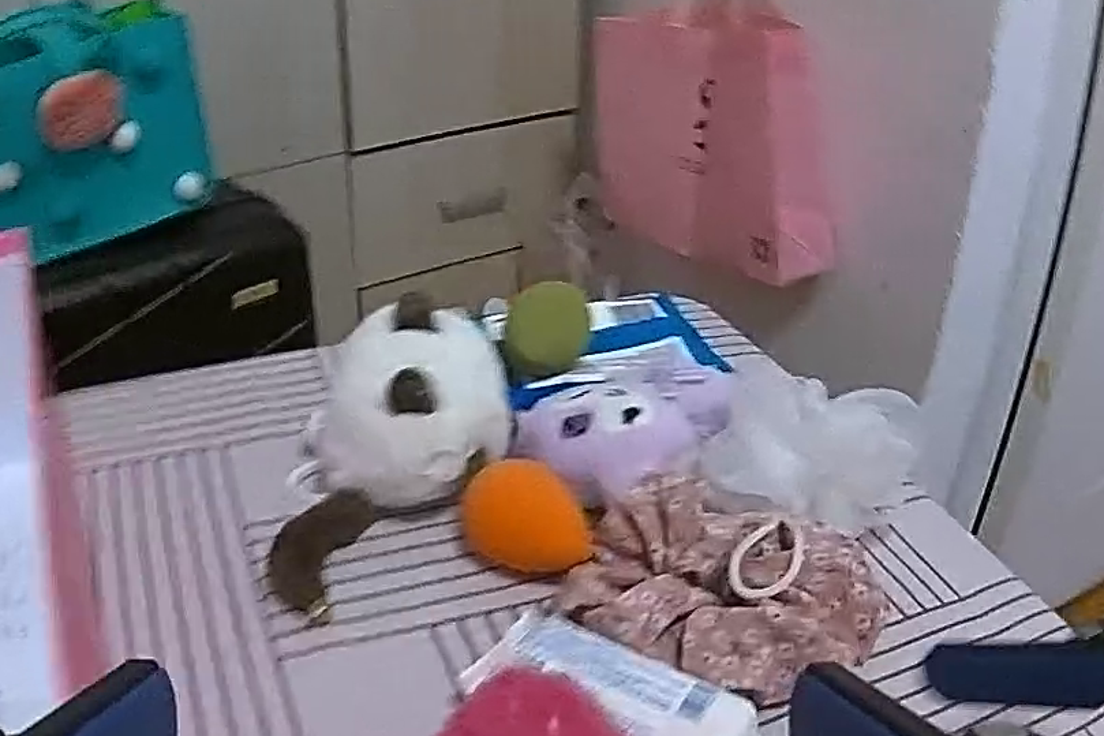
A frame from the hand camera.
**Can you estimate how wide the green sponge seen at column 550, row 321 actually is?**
1.5 inches

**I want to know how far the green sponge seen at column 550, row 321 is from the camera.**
17.4 inches

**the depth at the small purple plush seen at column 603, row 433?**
15.4 inches

